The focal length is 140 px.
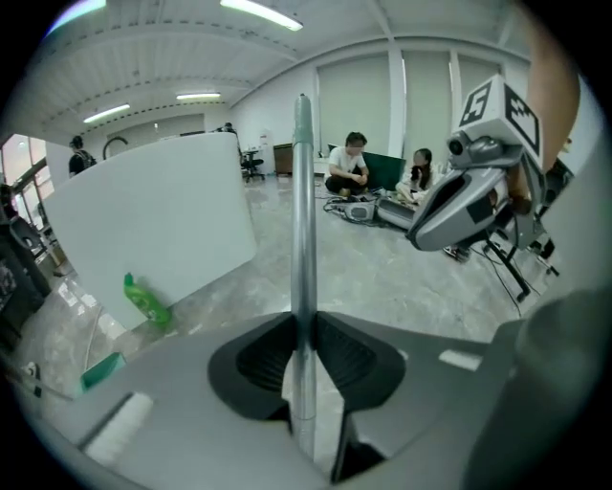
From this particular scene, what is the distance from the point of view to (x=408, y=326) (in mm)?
389

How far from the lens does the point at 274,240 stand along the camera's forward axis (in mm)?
859

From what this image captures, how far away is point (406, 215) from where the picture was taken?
36.85 inches

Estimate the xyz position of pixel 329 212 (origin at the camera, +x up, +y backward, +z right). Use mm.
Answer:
(285, -1220, 210)

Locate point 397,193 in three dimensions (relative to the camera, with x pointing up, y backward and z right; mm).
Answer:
(743, -1791, 1313)

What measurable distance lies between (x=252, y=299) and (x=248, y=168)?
3358 millimetres

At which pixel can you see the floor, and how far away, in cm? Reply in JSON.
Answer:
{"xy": [330, 243], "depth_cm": 82.1}

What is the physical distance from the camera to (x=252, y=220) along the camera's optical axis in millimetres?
1128

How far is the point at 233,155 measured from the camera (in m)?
0.48

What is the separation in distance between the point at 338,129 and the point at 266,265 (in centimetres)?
319.4

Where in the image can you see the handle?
(303, 239)

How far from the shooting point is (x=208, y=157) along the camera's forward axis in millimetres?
405

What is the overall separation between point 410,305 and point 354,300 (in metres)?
0.23

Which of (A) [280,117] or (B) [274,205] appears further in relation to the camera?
(A) [280,117]

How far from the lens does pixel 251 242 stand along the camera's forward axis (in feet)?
2.29

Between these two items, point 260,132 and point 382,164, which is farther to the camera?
point 260,132

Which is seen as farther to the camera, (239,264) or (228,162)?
(239,264)

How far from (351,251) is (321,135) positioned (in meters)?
3.19

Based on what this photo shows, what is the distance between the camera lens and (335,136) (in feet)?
8.49
